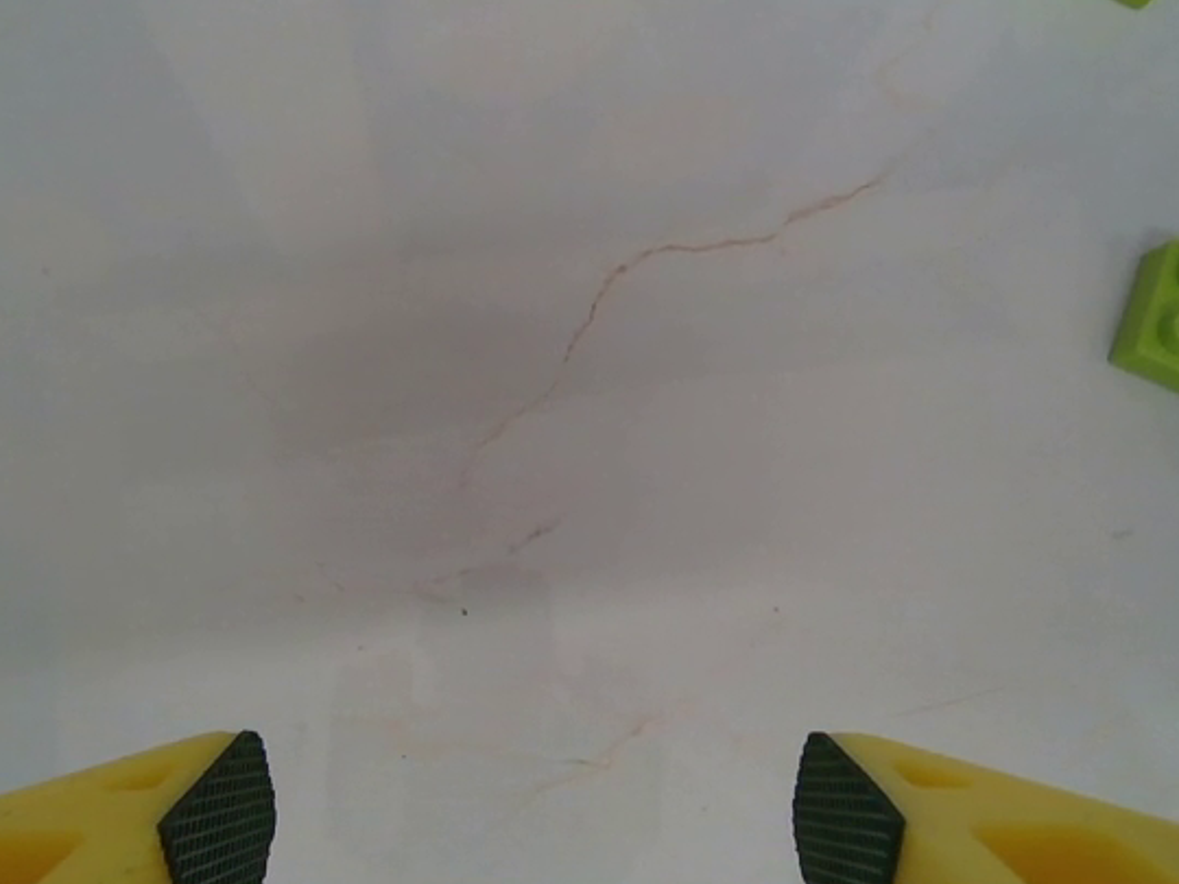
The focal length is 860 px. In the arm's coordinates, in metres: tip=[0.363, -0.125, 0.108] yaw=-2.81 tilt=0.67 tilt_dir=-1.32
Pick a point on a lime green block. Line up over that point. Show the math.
Lime green block: at (1166, 339)
Spot straight below the gripper: (506, 715)
Gap right in the picture ≈ 0.150 m
Gap up in the picture ≈ 0.080 m
Picture right, in the arm's axes = (cos(yaw), sin(yaw)) = (cos(-2.81), sin(-2.81)) = (-0.946, -0.326)
Picture up, in the arm's axes = (-sin(yaw), cos(yaw)) = (0.326, -0.946)
Move = gap right * picture right + gap up * picture up = 0.150 * (-0.946, -0.326) + 0.080 * (0.326, -0.946) = (-0.116, -0.125) m
New position = tip + move = (0.363, -0.125) + (-0.116, -0.125) = (0.247, -0.250) m
Distance to move = sqrt((-0.116)^2 + (-0.125)^2) = 0.171 m
Lined up before the move (within 0.02 m)? 0.171 >= 0.02, so no
